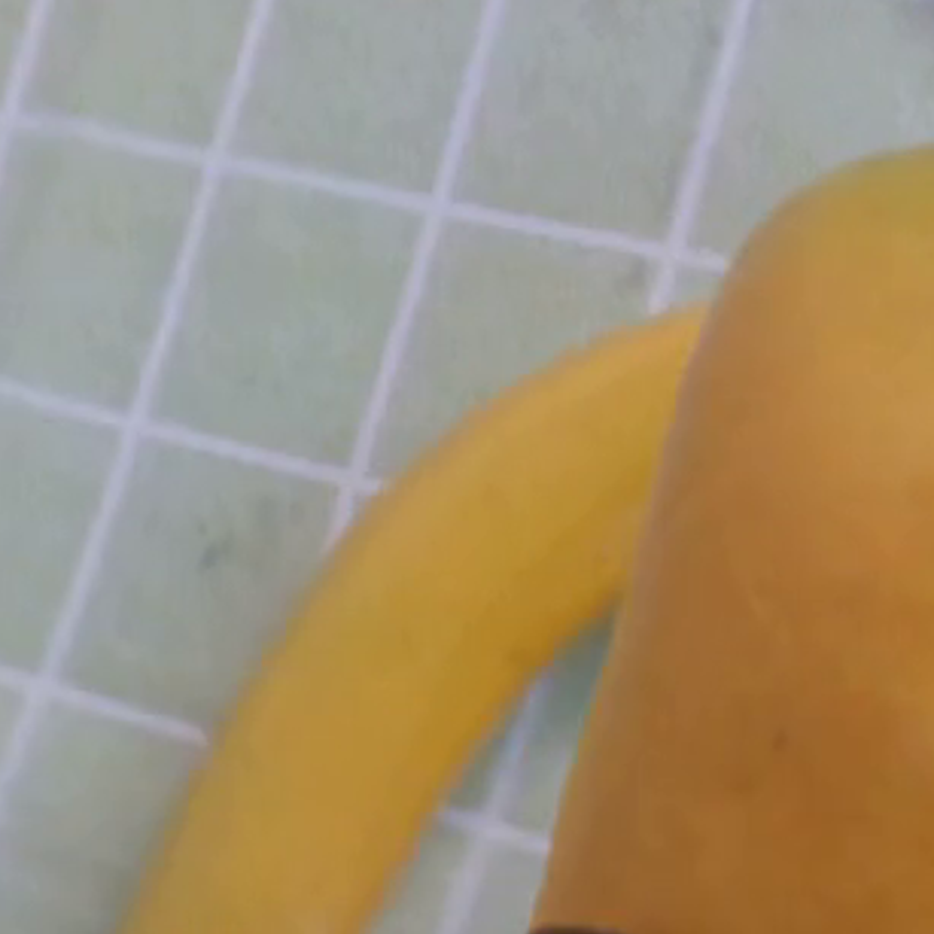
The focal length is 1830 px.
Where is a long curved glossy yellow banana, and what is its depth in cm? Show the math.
Location: (488, 558)
Edge pixels: (260, 670), (439, 797)
Apparent size = √((439 − 260)² + (797 − 670)²) = 219 px
True size ≈ 3.3 cm
Distance = focal length × true size ÷ apparent size = 1830 × 3.3 ÷ 219 = 27.6 cm
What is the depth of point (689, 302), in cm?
29.4
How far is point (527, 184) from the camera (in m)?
0.303
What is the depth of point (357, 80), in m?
0.314
